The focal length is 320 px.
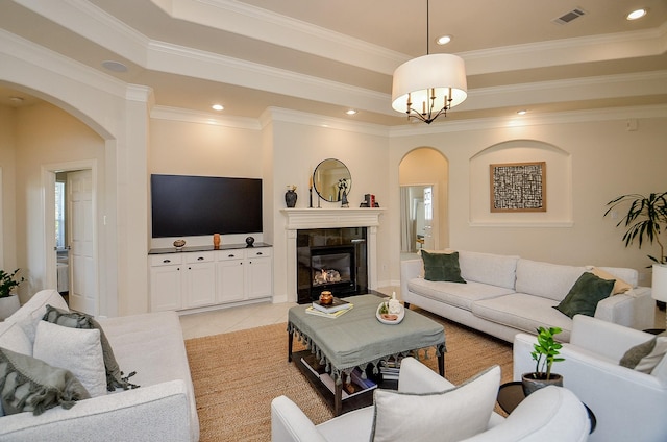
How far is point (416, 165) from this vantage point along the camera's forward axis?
7.65m

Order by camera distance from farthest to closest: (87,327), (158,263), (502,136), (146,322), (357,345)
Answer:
(502,136) > (158,263) > (146,322) > (357,345) > (87,327)

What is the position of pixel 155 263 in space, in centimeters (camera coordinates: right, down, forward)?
(-234, 56, 418)

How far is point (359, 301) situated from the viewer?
10.4 ft

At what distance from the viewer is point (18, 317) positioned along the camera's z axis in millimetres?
1798

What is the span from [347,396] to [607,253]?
499cm

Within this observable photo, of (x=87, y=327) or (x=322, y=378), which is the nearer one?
(x=87, y=327)

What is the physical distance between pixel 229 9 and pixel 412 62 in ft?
6.67

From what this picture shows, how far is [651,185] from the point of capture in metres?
4.75

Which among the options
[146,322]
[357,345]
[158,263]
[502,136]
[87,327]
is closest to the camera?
[87,327]

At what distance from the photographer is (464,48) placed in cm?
411

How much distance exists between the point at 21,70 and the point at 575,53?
600 cm

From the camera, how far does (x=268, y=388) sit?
2.54 metres

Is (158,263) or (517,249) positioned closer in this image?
(158,263)

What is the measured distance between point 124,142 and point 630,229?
7205mm

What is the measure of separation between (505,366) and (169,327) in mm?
2918

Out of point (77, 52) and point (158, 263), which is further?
point (158, 263)

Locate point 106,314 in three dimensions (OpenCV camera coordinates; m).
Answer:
(-2.89, 1.19, 4.04)

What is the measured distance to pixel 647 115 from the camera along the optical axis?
477 centimetres

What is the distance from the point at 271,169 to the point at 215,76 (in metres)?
1.54

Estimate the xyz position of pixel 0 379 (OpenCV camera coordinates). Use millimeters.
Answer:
(-1268, 605, 1207)

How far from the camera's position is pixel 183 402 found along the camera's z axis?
4.41ft

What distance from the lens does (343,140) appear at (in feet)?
17.9
